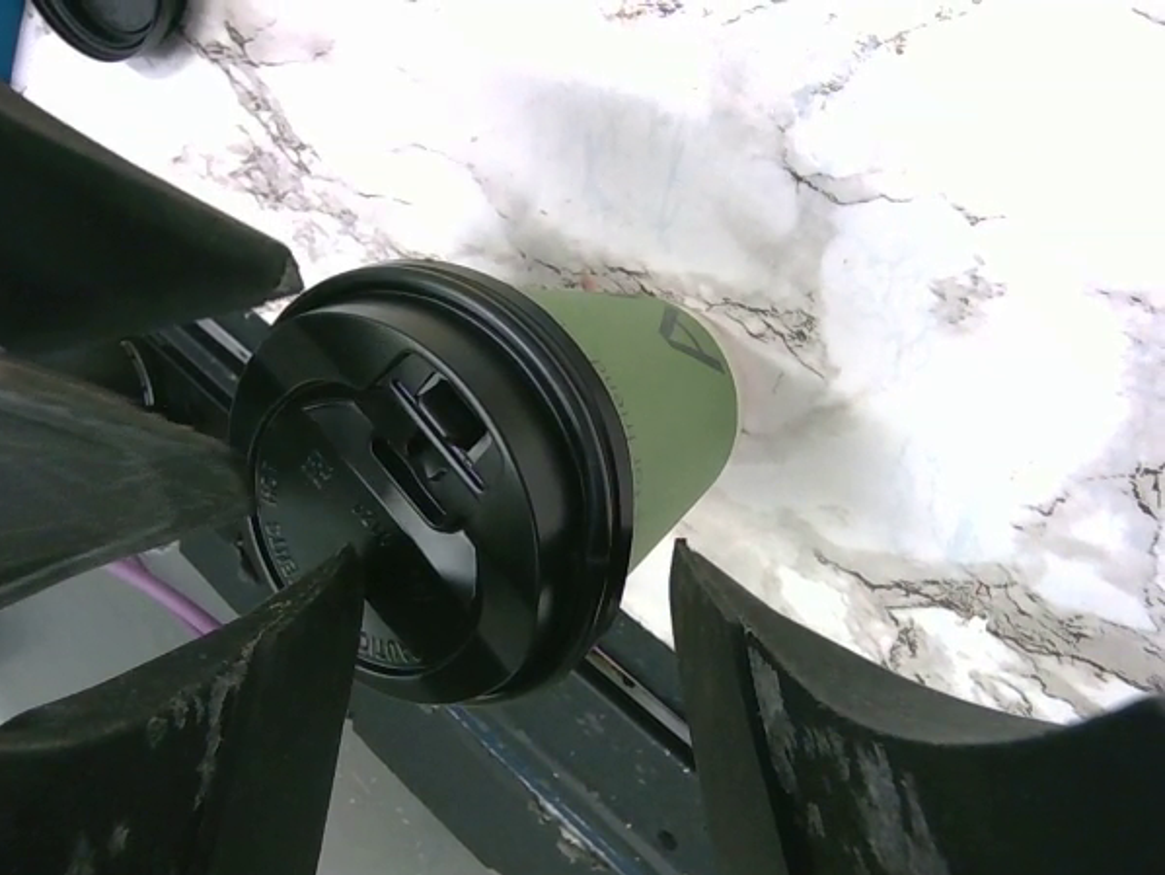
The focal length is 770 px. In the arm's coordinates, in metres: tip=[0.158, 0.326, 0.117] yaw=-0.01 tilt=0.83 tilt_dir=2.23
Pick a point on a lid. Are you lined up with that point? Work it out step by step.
Lid: at (429, 507)
Where the gripper would land if lowered vertically: (515, 572)
Error right in the image ≈ -0.003 m
Error up in the image ≈ 0.017 m
Image right, in the arm's axes = (cos(yaw), sin(yaw)) = (cos(-0.01), sin(-0.01)) = (1.000, -0.010)
Image up, in the arm's axes = (-sin(yaw), cos(yaw)) = (0.010, 1.000)
Move = error right × image right + error up × image up = -0.003 × (1.000, -0.010) + 0.017 × (0.010, 1.000) = (-0.003, 0.017) m
Goal = tip + move = (0.158, 0.326) + (-0.003, 0.017) = (0.155, 0.343) m
Distance to move = √((-0.003)² + 0.017²) = 0.017 m
Lined up (within 0.02 m)? 0.017 < 0.02, so yes
